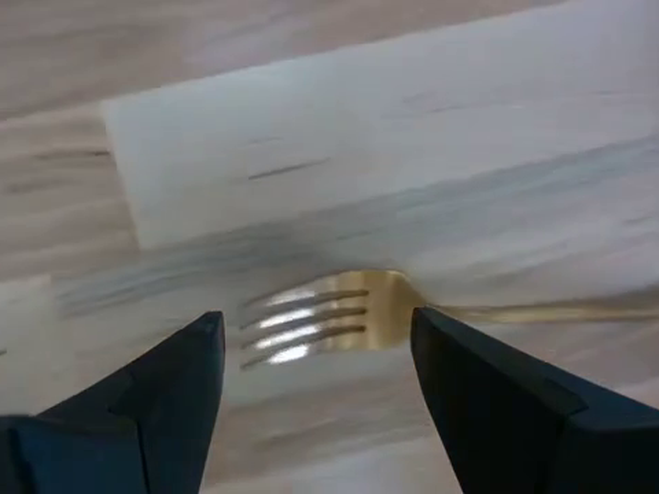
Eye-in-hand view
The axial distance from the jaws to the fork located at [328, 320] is 3 centimeters.
